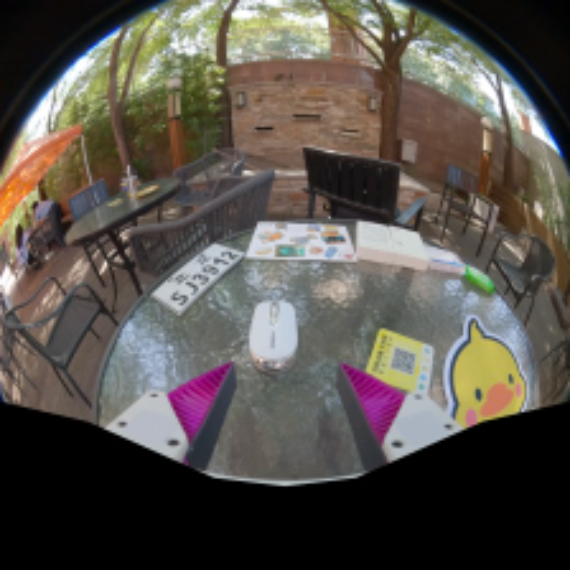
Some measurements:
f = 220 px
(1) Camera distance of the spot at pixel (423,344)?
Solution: 25.6 centimeters
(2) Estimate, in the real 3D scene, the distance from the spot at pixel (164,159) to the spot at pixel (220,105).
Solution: 169.7 centimeters
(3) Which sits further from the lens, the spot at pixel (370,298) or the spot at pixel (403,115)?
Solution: The spot at pixel (403,115)
